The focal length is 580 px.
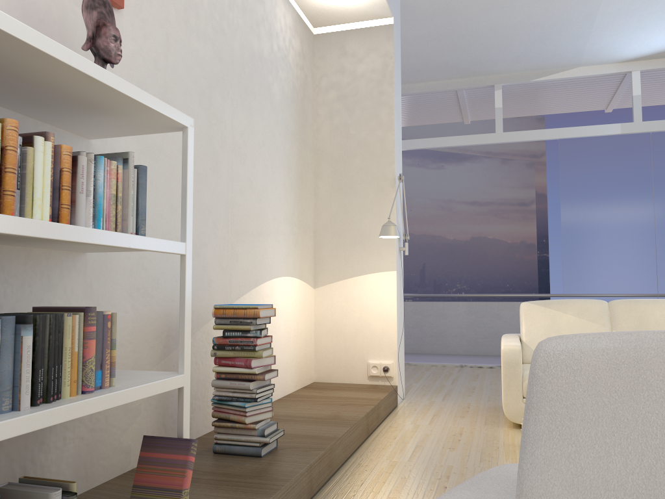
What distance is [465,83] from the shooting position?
7229 millimetres

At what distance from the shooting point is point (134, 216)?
1.88 m

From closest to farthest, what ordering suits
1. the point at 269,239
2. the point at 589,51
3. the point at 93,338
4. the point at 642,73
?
the point at 93,338
the point at 269,239
the point at 589,51
the point at 642,73

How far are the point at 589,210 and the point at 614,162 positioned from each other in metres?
0.63

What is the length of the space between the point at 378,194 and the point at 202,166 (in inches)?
79.1

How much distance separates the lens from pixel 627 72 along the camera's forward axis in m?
6.74

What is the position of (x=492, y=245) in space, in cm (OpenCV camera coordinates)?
(363, -8, 1307)

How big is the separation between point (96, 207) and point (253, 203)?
2057 mm

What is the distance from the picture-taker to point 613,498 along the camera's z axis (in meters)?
0.77

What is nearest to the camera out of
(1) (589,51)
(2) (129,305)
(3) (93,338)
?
(3) (93,338)

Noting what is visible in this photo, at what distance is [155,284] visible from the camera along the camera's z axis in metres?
2.66

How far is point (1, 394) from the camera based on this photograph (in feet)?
4.49

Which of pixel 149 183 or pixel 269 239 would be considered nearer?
pixel 149 183

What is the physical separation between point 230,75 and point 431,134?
10.2 m

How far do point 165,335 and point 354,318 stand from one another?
7.48 feet

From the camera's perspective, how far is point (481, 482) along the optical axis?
3.35 feet

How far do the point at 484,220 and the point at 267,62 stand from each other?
9.81m

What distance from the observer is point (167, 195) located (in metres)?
2.77

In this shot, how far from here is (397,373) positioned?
4657 mm

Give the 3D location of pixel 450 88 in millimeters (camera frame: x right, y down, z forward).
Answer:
(1490, -2032, 7279)

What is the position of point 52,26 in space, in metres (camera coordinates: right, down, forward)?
(-1.01, -0.81, 2.09)

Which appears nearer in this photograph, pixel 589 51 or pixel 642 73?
pixel 589 51

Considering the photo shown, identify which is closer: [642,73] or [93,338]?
[93,338]
